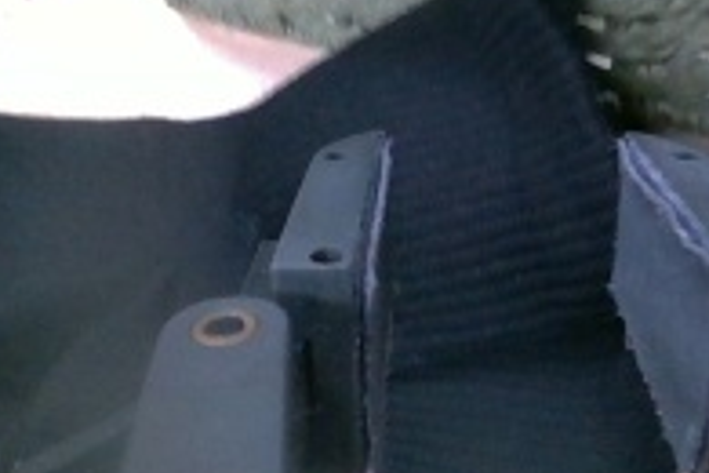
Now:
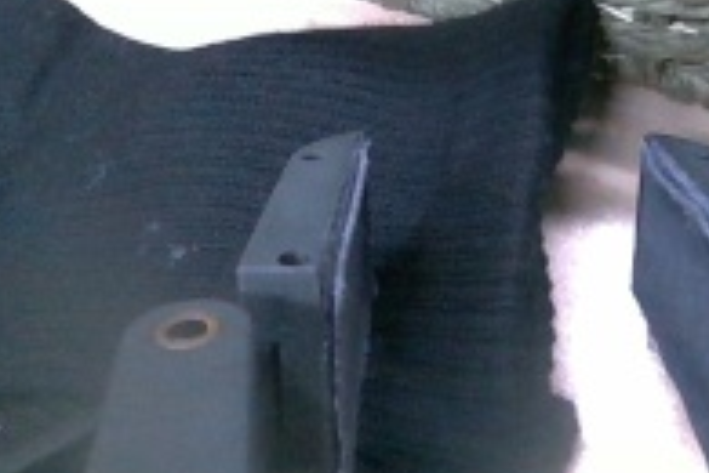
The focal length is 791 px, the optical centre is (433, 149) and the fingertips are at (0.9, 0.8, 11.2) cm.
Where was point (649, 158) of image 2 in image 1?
[626, 157]
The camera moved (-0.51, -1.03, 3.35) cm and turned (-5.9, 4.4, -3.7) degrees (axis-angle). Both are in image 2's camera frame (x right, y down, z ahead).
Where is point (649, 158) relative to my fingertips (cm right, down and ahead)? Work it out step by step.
Same point in image 1: (626, 157)
Lens distortion: small
Without the rotation = (626, 157) rotated by (5.9, -4.4, 3.7) degrees = (565, 86)
Shift in x = 565 - 649 = -84 px
Pixels from centre = 565 - 433 = 132 px
Depth = (focal length * move right - pixels from centre * move ahead) / shift = (791 * (-0.51) - 132 * 3.35) / (-84) = (-403.41 - 442.2) / (-84) = -845.61 / (-84) = 10.1 cm
Right of the camera = (x - centre x) * depth / focal length = (649 - 433) * 10.1 / 791 = 2.8 cm
Down from the camera = (y - centre y) * depth / focal length = (158 - 149) * 10.1 / 791 = 0.1 cm
From the fingertips = (right, down, depth) - fingertips = (2.8, 0.1, 10.1) - (0.9, 0.8, 11.2) = (1.9, -0.7, -1.1) cm
Is that point where the fingertips would close? maybe
